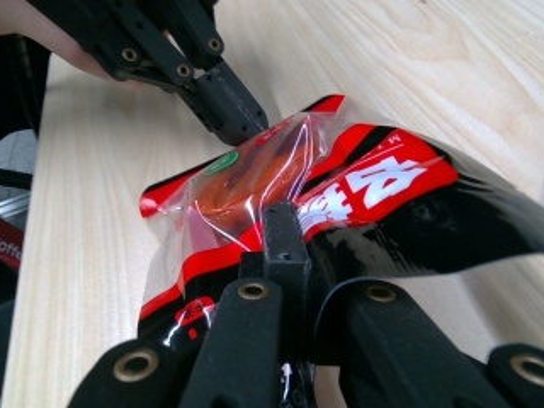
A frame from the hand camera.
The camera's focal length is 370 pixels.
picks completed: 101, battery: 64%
Of point (x=337, y=308) and point (x=121, y=245), which one is farther from the camera?
Answer: point (x=121, y=245)
Is the packet at (x=306, y=196) or is point (x=504, y=79) the farther one from the camera?
Answer: point (x=504, y=79)
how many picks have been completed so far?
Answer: 101 picks have been completed.
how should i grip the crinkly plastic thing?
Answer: gently, without squashing what's inside
Point (x=164, y=70) further away than point (x=400, y=293)?
Answer: yes
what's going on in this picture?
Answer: black gripper fingers are around a shiny red, black and clear plastic packet on a pale wooden table, with a second black gripper-like part and a bit of a hand near the top.
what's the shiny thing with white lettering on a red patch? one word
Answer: packet
I'm wondering how far the packet at (x=306, y=196) is from point (x=51, y=339). (in inches)
Answer: approximately 5.4 inches
